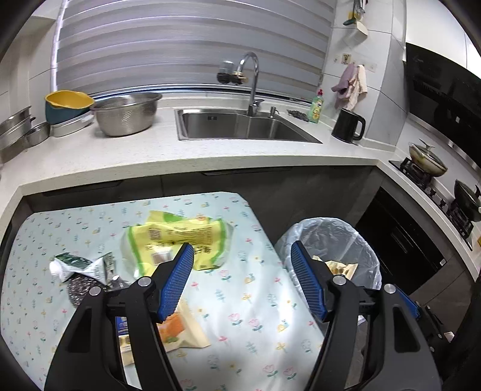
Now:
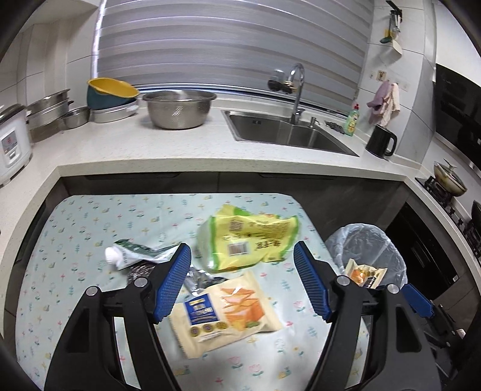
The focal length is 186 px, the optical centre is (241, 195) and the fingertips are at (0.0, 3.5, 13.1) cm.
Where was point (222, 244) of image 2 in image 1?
[146, 254]
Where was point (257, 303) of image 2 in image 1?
[177, 317]
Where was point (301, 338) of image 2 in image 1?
[238, 354]
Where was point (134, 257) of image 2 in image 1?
[68, 269]
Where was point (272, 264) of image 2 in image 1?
[205, 272]
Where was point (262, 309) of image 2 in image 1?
[184, 323]
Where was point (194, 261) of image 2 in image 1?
[127, 271]
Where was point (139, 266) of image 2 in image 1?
[76, 278]
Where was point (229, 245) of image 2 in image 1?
[153, 254]
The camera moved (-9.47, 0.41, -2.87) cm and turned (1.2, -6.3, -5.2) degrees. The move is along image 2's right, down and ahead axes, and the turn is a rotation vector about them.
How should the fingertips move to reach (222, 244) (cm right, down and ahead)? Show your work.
Match in image 1: (146, 254)
Lens distortion: too large to triangulate
Depth by eye ≈ 28.9 cm
Right of the camera ≈ -3.1 cm
Down from the camera ≈ 7.9 cm
Offset = (right, down, depth) - fingertips = (-3.1, 7.9, 28.9) - (0.0, 3.5, 13.1) = (-3.1, 4.4, 15.8) cm
Would the fingertips close on that exact spot? no
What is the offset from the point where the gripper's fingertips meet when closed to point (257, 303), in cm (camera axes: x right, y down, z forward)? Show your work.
Match in image 1: (177, 317)
Lens distortion: too large to triangulate
Depth by eye ≈ 21.8 cm
Right of the camera ≈ 2.2 cm
Down from the camera ≈ 14.5 cm
Offset = (right, down, depth) - fingertips = (2.2, 14.5, 21.8) - (0.0, 3.5, 13.1) = (2.2, 11.0, 8.7) cm
Would the fingertips close on that exact spot? no
